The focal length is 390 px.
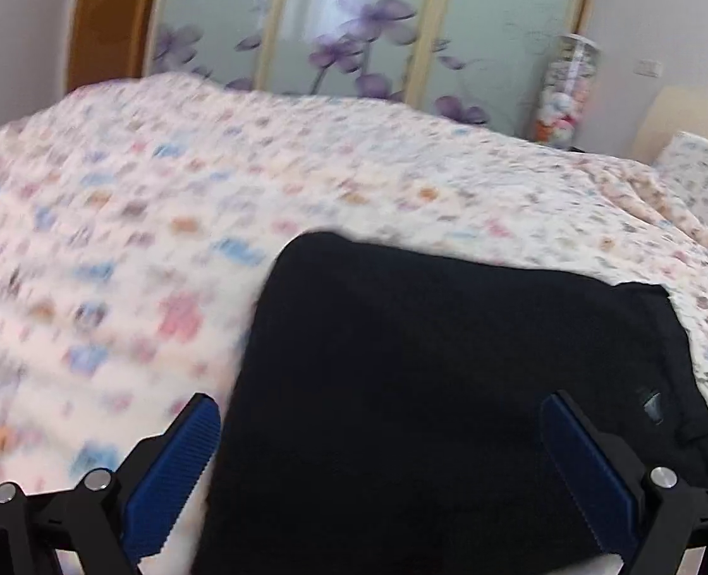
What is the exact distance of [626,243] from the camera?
559mm

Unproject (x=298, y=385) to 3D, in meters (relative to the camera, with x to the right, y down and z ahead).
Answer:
(-0.028, 0.049, 0.189)

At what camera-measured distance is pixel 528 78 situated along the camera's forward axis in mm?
1906

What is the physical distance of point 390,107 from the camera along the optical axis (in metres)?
1.15

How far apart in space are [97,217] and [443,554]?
40.0 centimetres

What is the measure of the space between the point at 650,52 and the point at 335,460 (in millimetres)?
2126

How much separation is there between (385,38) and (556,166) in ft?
4.45

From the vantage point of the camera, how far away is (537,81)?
191.5cm

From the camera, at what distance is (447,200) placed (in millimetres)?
520

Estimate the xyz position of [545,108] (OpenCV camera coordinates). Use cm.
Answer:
(103.1, -99.2, 178.9)

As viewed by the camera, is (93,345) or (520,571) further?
(93,345)

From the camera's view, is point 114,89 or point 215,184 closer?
point 215,184

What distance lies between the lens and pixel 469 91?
1966 millimetres

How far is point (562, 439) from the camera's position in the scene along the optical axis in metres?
0.09

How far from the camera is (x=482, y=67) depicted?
1.88 m

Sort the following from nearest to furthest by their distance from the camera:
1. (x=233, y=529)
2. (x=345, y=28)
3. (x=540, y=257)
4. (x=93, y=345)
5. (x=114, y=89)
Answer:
(x=233, y=529) < (x=93, y=345) < (x=540, y=257) < (x=114, y=89) < (x=345, y=28)

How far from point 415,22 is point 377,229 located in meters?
1.94
